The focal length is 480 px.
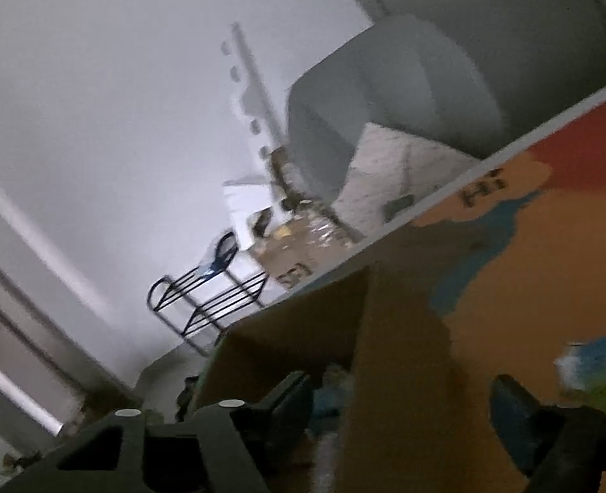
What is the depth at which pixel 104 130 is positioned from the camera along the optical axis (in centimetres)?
206.1

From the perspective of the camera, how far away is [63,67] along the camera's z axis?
192.8 cm

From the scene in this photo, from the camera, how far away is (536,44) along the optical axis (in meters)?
1.619

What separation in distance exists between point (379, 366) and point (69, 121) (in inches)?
89.18

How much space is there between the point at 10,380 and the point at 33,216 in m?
1.228

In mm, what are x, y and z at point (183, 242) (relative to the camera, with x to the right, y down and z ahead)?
(-587, -22, 2313)

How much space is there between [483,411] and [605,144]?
28.2cm

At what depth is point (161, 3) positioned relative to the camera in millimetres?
1750

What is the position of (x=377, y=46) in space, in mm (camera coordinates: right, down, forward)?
(155, -455, 1020)

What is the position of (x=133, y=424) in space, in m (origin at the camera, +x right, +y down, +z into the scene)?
(-0.035, 0.034, 0.086)

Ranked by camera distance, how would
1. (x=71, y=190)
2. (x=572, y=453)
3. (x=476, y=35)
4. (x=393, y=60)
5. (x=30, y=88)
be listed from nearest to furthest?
1. (x=572, y=453)
2. (x=393, y=60)
3. (x=476, y=35)
4. (x=30, y=88)
5. (x=71, y=190)

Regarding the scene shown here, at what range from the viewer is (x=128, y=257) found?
2417 millimetres

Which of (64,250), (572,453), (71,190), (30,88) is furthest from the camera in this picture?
(64,250)

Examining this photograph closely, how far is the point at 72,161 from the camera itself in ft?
7.111

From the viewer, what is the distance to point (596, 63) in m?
1.604

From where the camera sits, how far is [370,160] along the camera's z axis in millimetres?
1036

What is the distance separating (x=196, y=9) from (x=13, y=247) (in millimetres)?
1715

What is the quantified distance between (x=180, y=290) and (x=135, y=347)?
64.2cm

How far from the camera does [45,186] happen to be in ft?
7.426

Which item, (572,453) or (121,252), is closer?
(572,453)

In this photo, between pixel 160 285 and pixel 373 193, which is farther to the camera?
pixel 160 285

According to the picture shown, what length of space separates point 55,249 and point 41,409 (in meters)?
1.230

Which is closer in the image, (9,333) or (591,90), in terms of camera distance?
(591,90)
